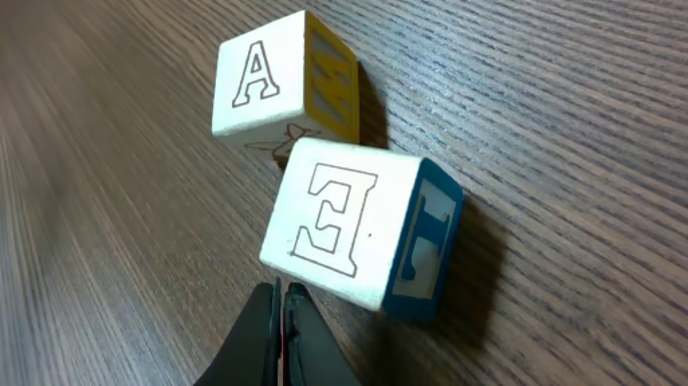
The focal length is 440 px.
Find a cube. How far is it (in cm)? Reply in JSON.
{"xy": [368, 207], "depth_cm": 8.4}
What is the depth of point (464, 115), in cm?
10.9
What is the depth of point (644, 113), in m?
0.087
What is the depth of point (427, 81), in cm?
11.8
